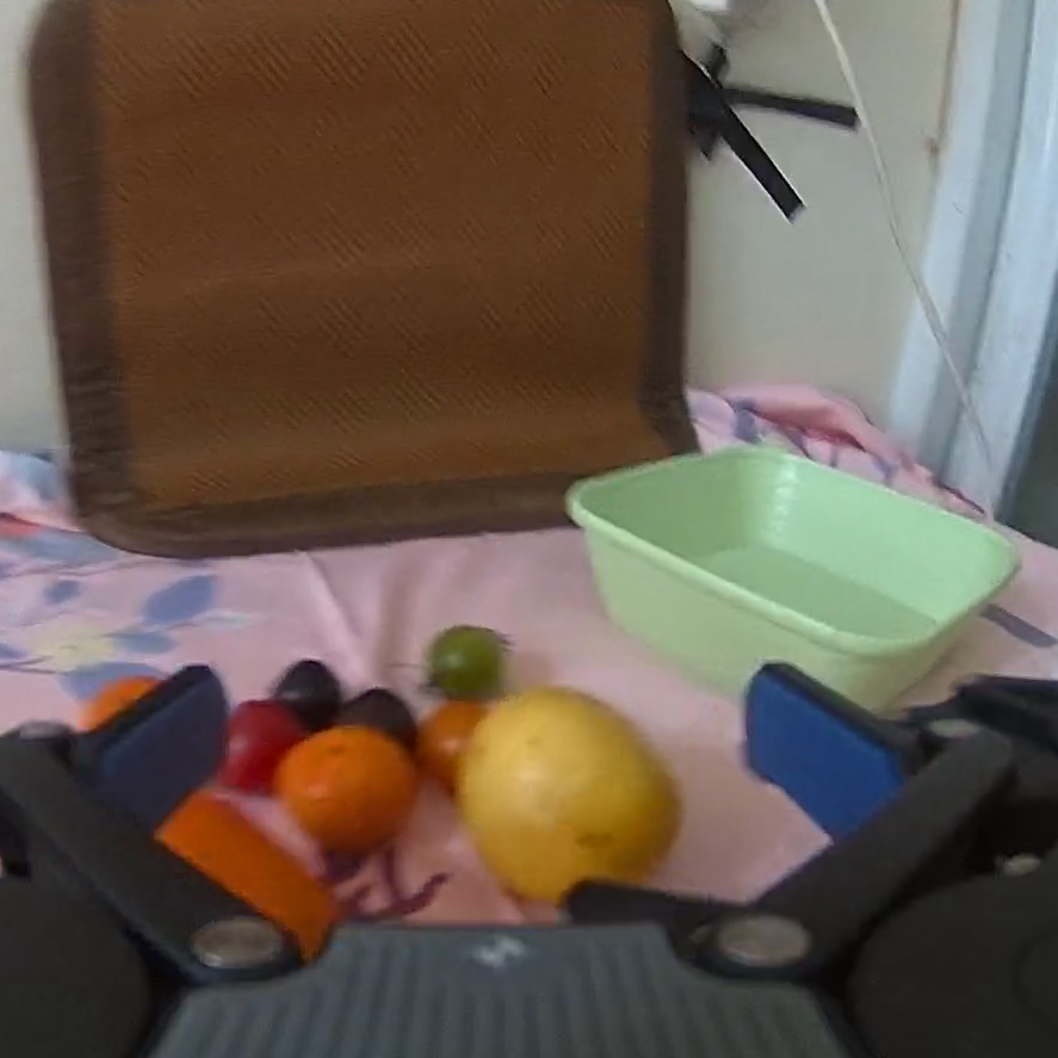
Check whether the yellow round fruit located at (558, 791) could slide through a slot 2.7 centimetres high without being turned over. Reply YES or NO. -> NO.
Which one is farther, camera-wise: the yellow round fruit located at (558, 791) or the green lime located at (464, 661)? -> The green lime.
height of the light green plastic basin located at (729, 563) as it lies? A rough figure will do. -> 5 centimetres.
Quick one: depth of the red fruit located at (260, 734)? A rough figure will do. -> 26 centimetres.
